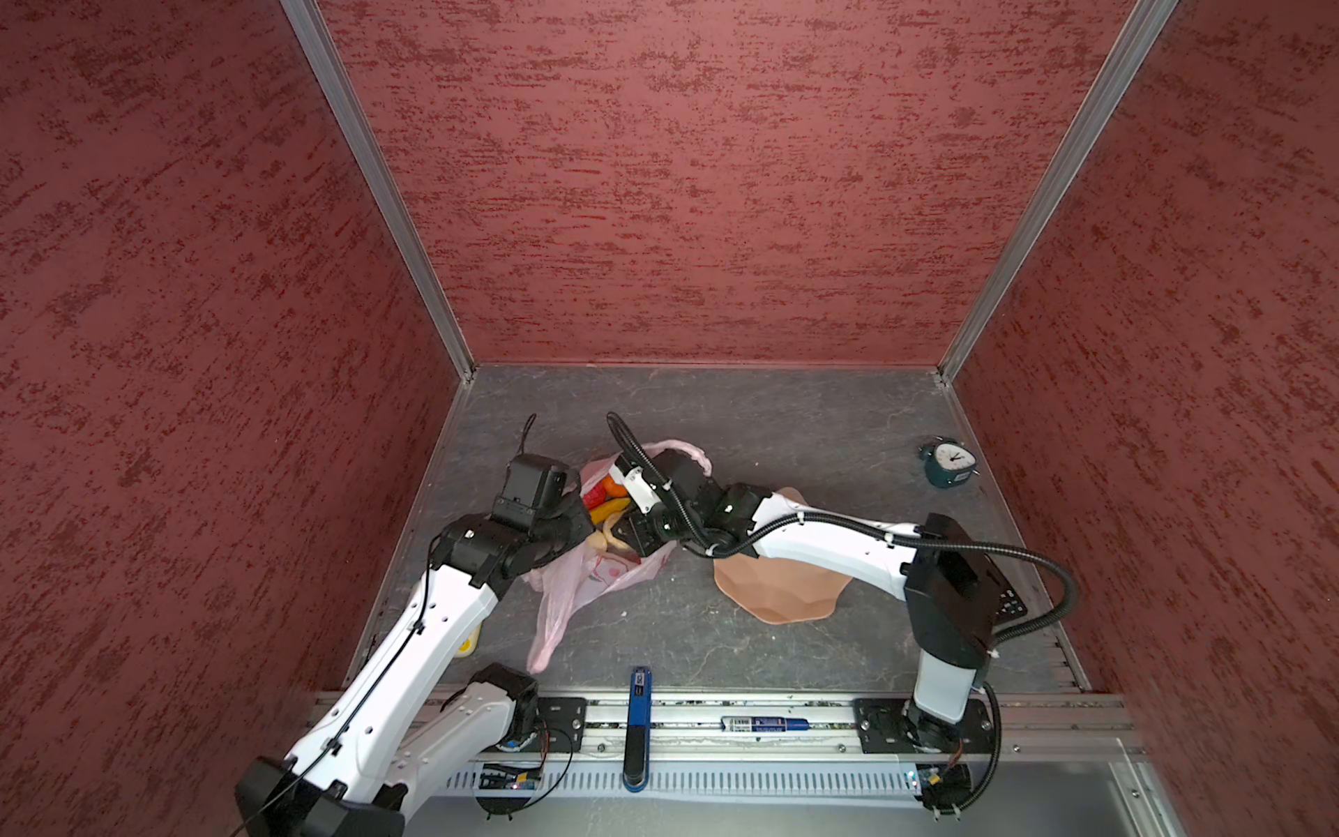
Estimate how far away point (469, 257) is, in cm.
104.0
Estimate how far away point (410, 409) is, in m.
1.036
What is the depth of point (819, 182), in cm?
90.8
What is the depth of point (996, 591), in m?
0.503
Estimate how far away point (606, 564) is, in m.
0.775
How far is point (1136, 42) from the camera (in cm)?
73.9
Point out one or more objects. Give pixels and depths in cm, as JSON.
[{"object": "blue black handheld tool", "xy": [635, 776], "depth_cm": 67.2}, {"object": "small teal alarm clock", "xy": [949, 463], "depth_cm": 101.9}]
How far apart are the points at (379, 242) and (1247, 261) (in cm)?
129.9
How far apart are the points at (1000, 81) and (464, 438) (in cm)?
118.1
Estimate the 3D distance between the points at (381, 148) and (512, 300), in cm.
35.5
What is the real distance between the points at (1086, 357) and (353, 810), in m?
1.113
